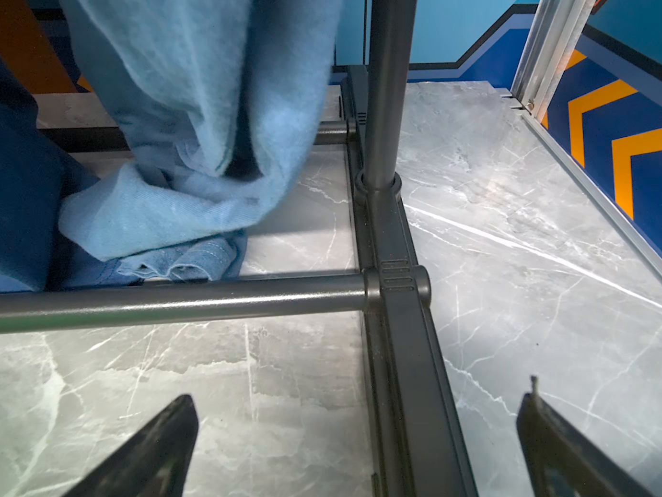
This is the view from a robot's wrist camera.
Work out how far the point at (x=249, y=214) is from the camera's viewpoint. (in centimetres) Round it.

13 centimetres

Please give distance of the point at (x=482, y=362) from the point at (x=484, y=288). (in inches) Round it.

2 inches

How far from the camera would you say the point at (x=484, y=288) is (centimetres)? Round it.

21 centimetres

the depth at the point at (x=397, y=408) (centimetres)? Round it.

14 centimetres

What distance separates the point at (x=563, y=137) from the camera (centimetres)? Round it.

39 centimetres

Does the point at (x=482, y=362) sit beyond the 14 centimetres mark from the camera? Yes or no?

yes

